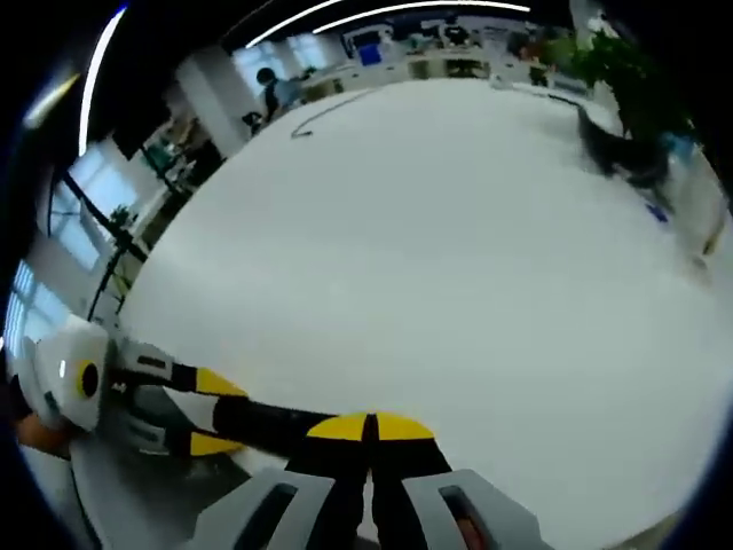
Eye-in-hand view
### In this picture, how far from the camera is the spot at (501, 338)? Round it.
15 centimeters

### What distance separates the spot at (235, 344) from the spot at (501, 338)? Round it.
24 centimeters

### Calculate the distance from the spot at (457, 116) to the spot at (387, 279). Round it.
41 centimeters

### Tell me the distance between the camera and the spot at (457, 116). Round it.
36 centimeters

